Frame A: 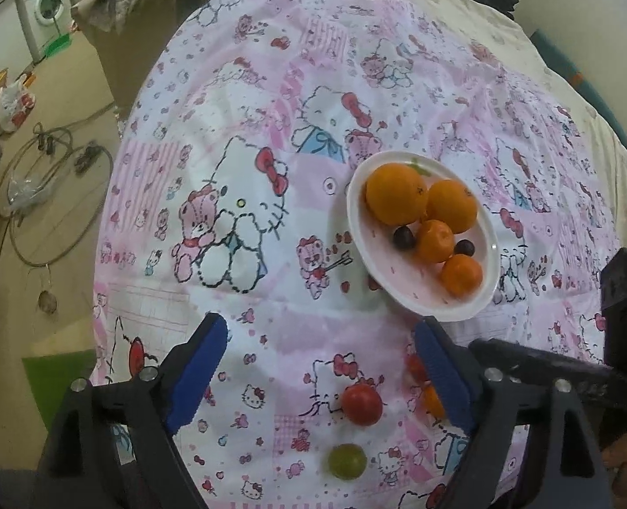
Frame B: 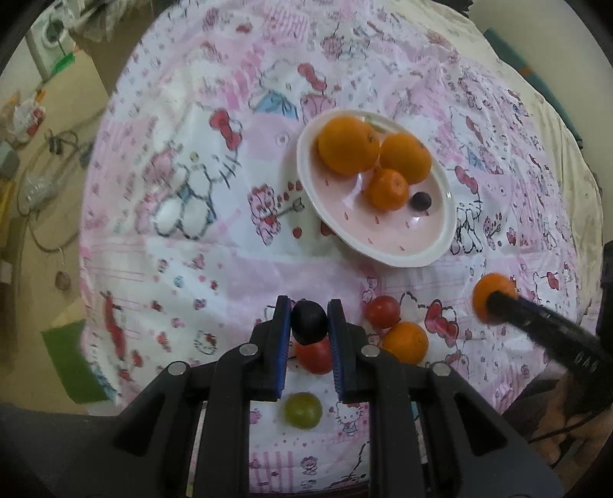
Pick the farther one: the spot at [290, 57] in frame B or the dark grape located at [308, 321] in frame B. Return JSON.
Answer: {"answer": "spot at [290, 57] in frame B"}
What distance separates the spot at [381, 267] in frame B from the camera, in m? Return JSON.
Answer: {"answer_m": 0.223}
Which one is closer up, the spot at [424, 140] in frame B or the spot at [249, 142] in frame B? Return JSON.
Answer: {"answer": "spot at [249, 142] in frame B"}
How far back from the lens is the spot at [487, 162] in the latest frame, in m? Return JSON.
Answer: {"answer_m": 0.310}
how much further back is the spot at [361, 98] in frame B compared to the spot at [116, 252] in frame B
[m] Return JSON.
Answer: {"answer_m": 0.116}
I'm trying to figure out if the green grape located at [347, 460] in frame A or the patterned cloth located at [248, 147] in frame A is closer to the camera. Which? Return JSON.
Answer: {"answer": "green grape"}
